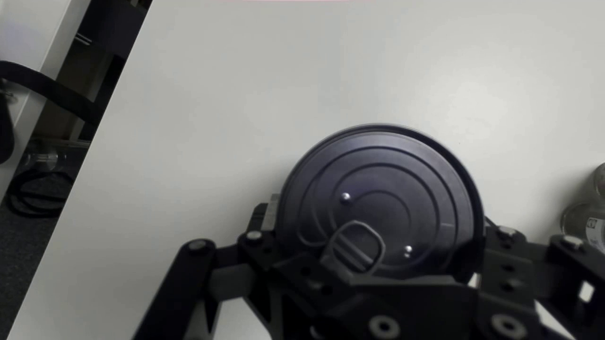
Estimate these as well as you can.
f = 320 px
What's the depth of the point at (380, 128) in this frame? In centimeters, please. The camera is 13.7 centimeters from the point at (380, 128).
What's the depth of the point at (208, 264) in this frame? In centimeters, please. The camera is 10.3 centimeters from the point at (208, 264).
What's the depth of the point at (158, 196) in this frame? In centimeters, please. The camera is 36.1 centimeters from the point at (158, 196).
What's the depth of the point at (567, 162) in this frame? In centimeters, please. The camera is 32.1 centimeters from the point at (567, 162).
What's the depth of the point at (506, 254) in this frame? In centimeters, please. The camera is 10.2 centimeters from the point at (506, 254).
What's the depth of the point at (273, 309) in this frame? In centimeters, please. The camera is 10.0 centimeters from the point at (273, 309).
